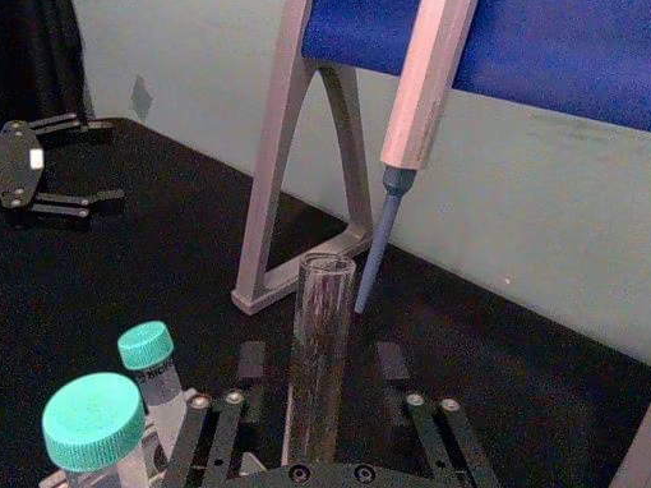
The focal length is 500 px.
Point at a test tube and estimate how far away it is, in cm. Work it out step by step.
Location: (95, 415)
Edge pixels: (46, 446), (140, 438)
Apparent size = √((140 − 46)² + (446 − 438)²) = 94 px
Physical size ≈ 3.1 cm
Depth = focal length × physical size / apparent size = 500 × 3.1 / 94 = 16.5 cm
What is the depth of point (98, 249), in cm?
50.1
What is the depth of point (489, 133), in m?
0.400
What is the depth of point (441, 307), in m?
0.421
